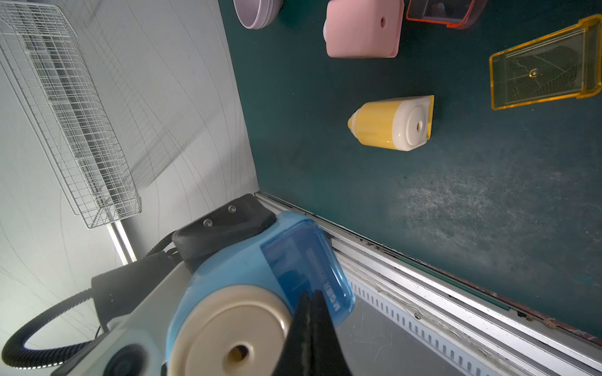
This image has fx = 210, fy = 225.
Operator: How long would a straight line from point (247,129) to the blue tray located at (303,267) be? Tell me briefly.
Robot: ~0.626 meters
Operator: What is the distance between the camera and the blue tray located at (303,267)? Tell me briefly.
Robot: Roughly 0.098 meters from the viewpoint.
Operator: Okay, point (302,325) versus point (62,86): which one's closer to the camera? Tell me briefly.
Robot: Point (302,325), it seems.
Operator: quick check: point (247,129) or point (464,292) closer to cam? Answer in a sentence.
Robot: Point (464,292) is closer to the camera.
Operator: Compared with point (203,85), is point (71,145) farther from the camera?
Robot: no
Operator: Depth estimate for point (292,140), please. Tell me briefly.
Robot: Around 0.492 meters.
